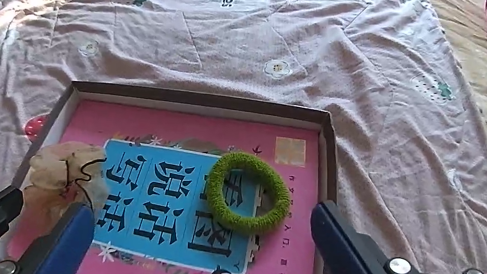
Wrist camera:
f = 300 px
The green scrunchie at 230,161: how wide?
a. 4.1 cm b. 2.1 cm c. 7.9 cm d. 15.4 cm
c
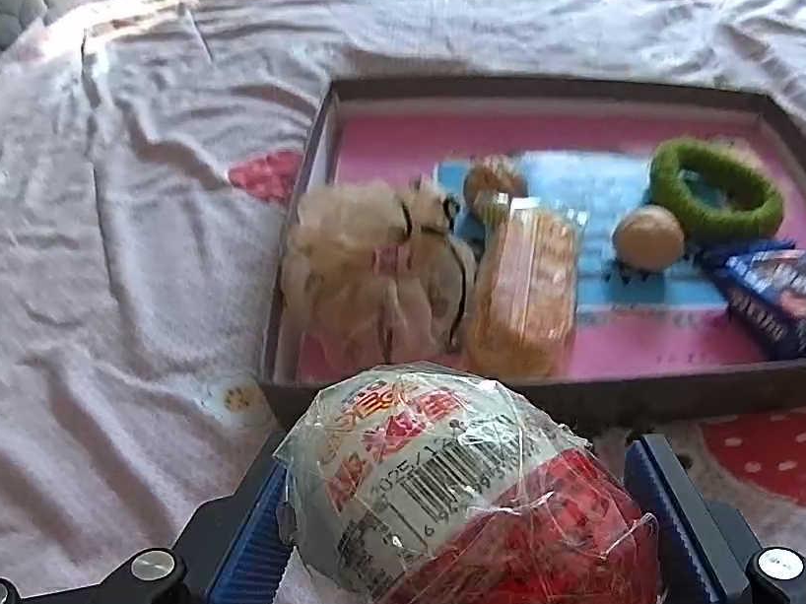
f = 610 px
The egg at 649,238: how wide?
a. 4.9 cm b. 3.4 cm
b
